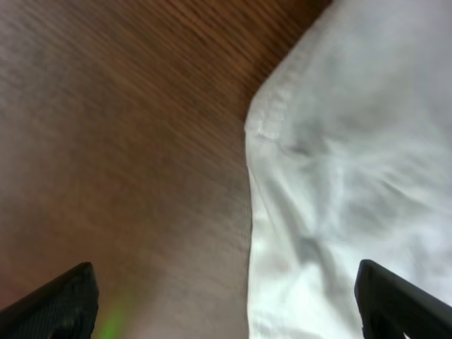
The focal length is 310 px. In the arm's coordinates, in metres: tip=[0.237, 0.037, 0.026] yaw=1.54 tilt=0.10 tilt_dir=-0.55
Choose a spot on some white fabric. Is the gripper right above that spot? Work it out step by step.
White fabric: at (388, 121)
Spot straight below the gripper: (231, 200)
Gap right in the picture ≈ 0.055 m
Gap up in the picture ≈ 0.038 m
Picture right, in the arm's axes = (cos(yaw), sin(yaw)) = (cos(1.54), sin(1.54)) = (0.031, 1.000)
Picture up, in the arm's axes = (-sin(yaw), cos(yaw)) = (-1.000, 0.031)
Move = gap right × picture right + gap up × picture up = 0.055 × (0.031, 1.000) + 0.038 × (-1.000, 0.031) = (-0.036, 0.056) m
Target = tip + move = (0.237, 0.037) + (-0.036, 0.056) = (0.201, 0.093) m
Length of the move = √((-0.036)² + 0.056²) = 0.067 m
Lined up (within 0.02 m)? 0.067 ≥ 0.02, so no
